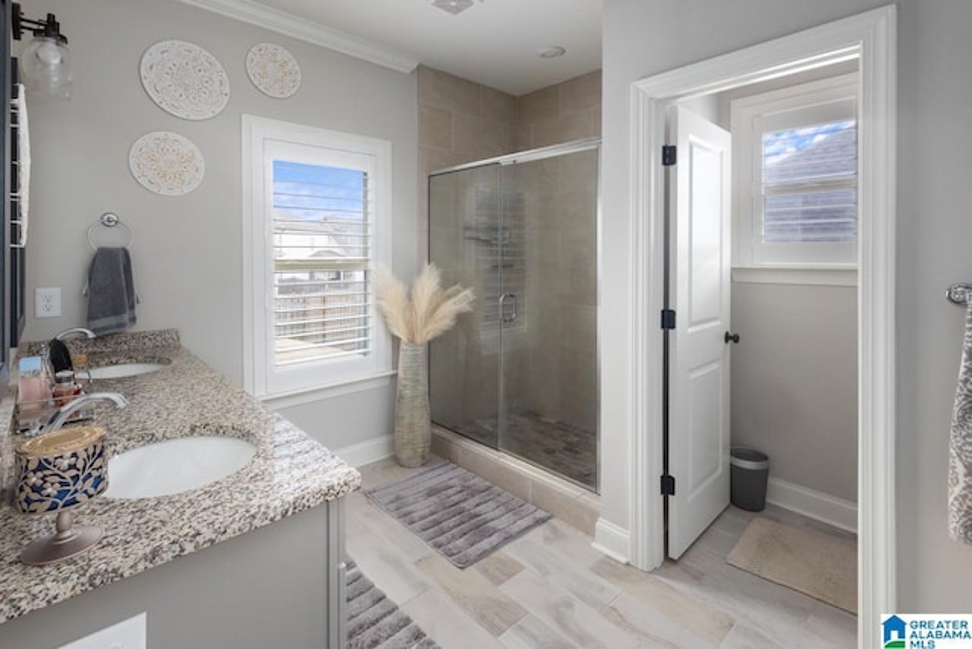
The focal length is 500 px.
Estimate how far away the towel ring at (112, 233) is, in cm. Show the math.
Endpoints: (85, 233), (133, 233)
True size ≈ 21.4 cm
Size in pixels = 133 - 85 = 48 px
Depth = focal length × true size / size in pixels = 500 × 21.4 / 48 = 222.9 cm
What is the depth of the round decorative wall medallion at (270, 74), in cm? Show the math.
Endpoints: (245, 70), (301, 70)
True size ≈ 30.2 cm
Size in pixels = 301 - 245 = 56 px
Depth = focal length × true size / size in pixels = 500 × 30.2 / 56 = 269.6 cm
